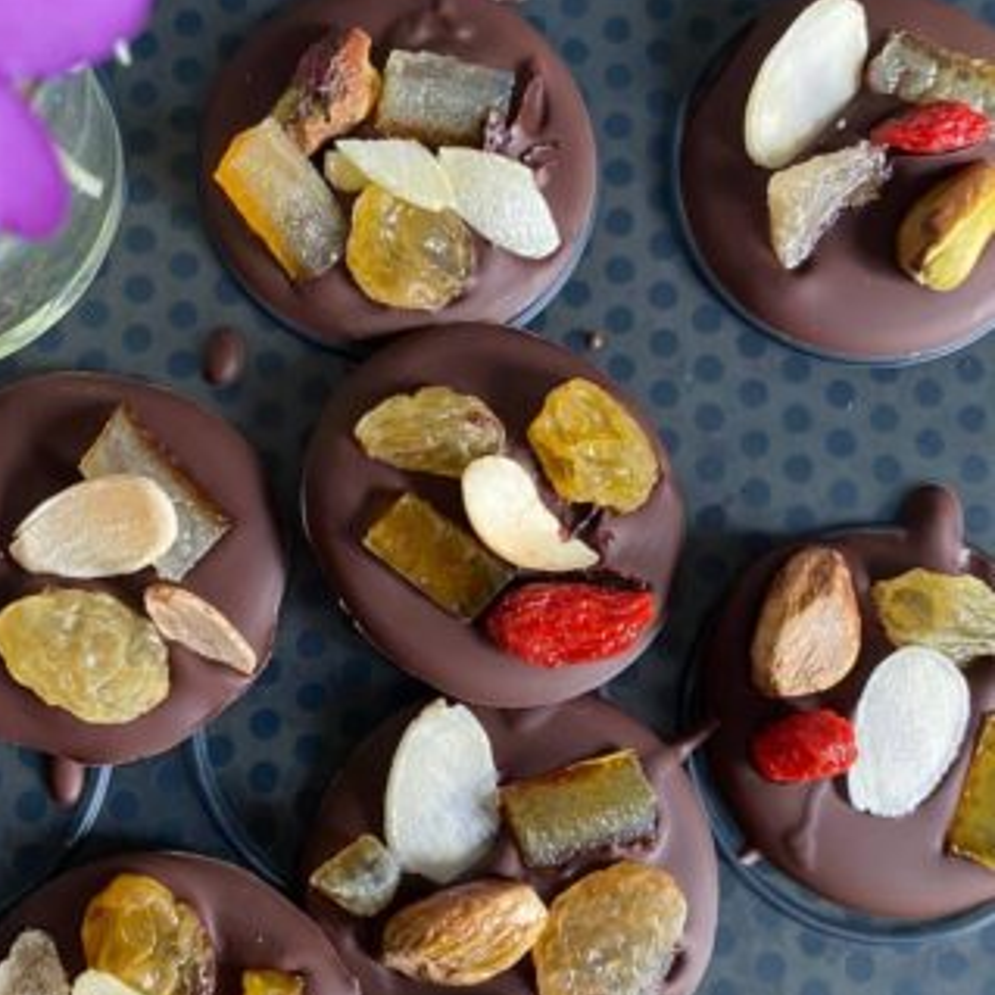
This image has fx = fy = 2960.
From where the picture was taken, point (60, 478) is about 343 millimeters away.
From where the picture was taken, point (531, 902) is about 338 millimeters away.
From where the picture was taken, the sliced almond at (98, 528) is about 337 millimeters away.
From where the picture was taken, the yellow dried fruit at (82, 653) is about 334 millimeters away.
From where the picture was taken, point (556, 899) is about 342 millimeters away.
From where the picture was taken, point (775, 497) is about 365 millimeters away.
